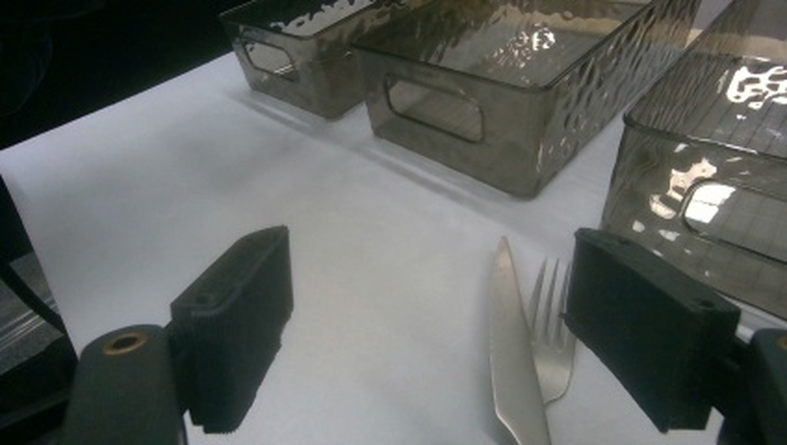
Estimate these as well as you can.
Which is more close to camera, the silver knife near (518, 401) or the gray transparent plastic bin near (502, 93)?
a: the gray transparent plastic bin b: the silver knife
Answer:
b
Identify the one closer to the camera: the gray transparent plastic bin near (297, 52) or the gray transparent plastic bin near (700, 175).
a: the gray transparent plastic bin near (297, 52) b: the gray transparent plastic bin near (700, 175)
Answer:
b
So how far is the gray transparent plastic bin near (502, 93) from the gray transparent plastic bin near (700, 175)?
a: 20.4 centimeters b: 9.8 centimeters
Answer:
b
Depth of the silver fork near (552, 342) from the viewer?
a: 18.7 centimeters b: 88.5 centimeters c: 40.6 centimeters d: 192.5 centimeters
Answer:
a
